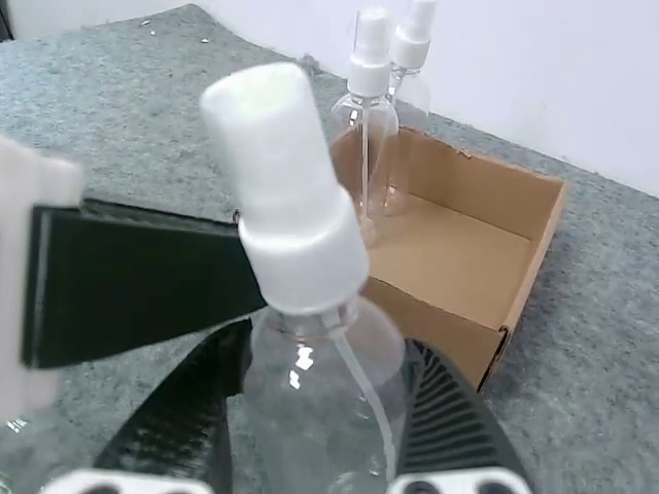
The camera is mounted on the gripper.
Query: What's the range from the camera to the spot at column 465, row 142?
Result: 20.3 inches
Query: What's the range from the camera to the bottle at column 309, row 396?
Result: 4.3 inches
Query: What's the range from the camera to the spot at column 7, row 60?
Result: 22.0 inches
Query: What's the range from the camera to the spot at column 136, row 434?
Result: 3.4 inches
